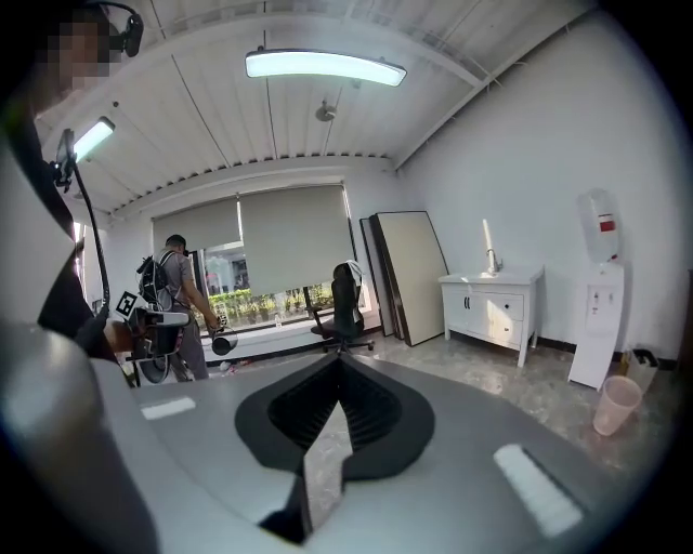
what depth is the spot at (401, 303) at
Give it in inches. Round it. 79 inches.
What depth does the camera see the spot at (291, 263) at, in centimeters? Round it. 250 centimeters.
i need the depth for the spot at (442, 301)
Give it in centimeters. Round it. 209 centimeters.
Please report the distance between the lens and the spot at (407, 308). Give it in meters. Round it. 1.98 meters.
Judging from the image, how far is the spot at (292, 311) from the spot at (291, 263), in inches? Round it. 30 inches.
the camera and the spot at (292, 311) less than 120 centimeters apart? No.
